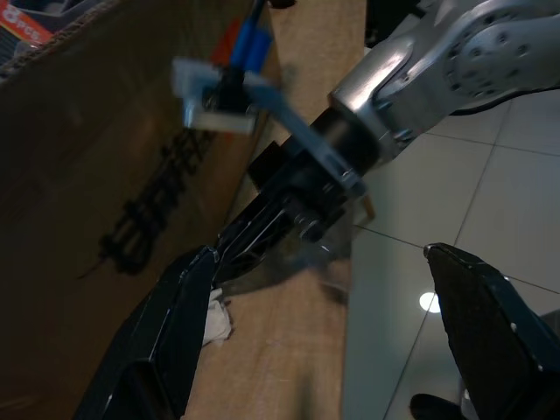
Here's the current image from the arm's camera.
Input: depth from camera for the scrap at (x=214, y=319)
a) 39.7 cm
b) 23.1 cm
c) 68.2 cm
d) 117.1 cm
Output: b)
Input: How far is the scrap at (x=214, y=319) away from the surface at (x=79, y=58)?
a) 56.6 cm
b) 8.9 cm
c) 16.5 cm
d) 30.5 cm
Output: c)
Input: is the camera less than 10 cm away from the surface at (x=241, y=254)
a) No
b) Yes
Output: a)
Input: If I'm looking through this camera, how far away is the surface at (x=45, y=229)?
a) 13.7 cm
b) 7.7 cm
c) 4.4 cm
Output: a)
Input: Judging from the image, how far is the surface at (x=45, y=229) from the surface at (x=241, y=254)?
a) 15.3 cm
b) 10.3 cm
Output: b)
